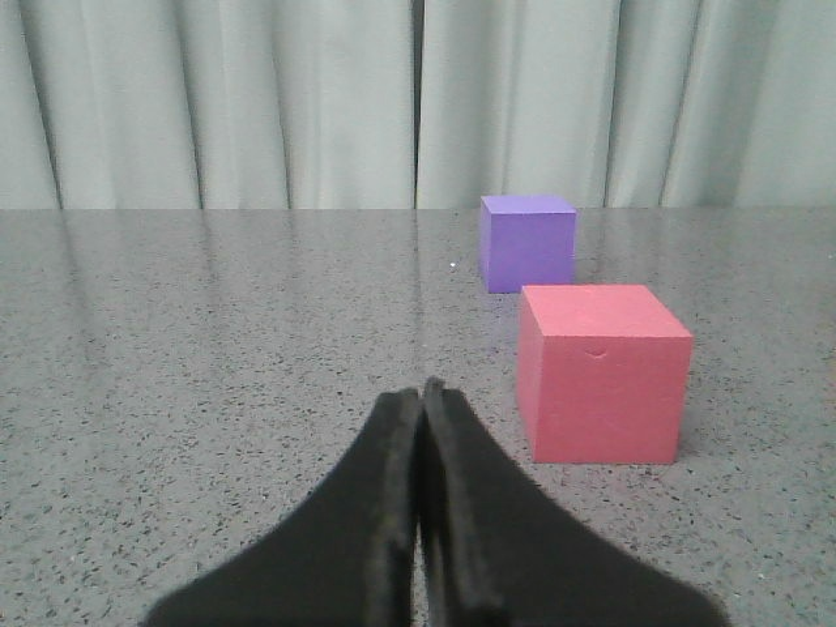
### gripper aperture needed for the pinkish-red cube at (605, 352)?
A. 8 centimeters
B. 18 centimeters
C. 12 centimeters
A

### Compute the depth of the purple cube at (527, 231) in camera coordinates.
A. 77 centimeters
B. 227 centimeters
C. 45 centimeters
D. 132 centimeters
C

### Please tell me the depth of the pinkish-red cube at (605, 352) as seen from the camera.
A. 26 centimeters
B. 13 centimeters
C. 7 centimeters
A

